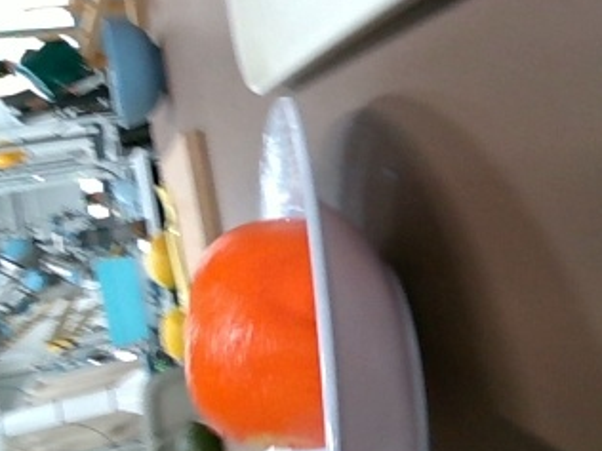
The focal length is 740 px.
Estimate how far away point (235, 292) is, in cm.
20.7
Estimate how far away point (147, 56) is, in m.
0.881
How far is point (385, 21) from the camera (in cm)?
22.8
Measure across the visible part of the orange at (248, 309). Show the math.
Real span ≈ 6.6 cm
Edges: (242, 224), (259, 446)
Span in the image = √((259 - 242)² + (446 - 224)²) = 223 px
